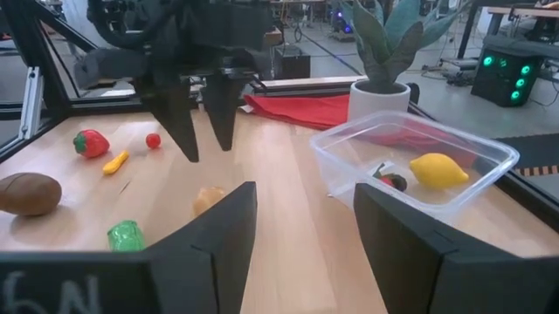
Operator: What is the direct line distance between point (387, 37) and point (118, 51) (inches)? Reply in plain English.
Robot: The Euclidean distance from point (387, 37) to point (118, 51) measures 14.8 inches.
Operator: distance camera point (200, 160)
(in inches) Reply in plain English.
Robot: In this image, the depth of point (200, 160) is roughly 17.3 inches.
Operator: How far off is point (118, 51) from whoever took this picture (inches)? Reply in plain English.
Robot: From where the picture was taken, point (118, 51) is about 7.7 inches away.
Operator: If you measured from the camera, would point (410, 226) or point (387, 37) be closer? Reply in plain English.
Robot: Of point (410, 226) and point (387, 37), the shallower in depth is point (410, 226).
Operator: If you measured straight from point (200, 160) to point (483, 141) with a ruler, what would you get (inches)? Reply in plain English.
Robot: The distance from point (200, 160) to point (483, 141) is 14.7 inches.
Operator: How far away does point (272, 254) sit from the point where this was shot (inches)? Reply in plain English.
Robot: The z-distance from the camera to point (272, 254) is 11.0 inches.
Operator: please estimate depth for point (319, 32)
(in inches) Reply in plain English.
Robot: Relative to the camera, point (319, 32) sits at a depth of 194.8 inches.
Operator: How far off is point (483, 141) from whoever took this picture (inches)? Reply in plain English.
Robot: The camera sees point (483, 141) at a depth of 12.5 inches.
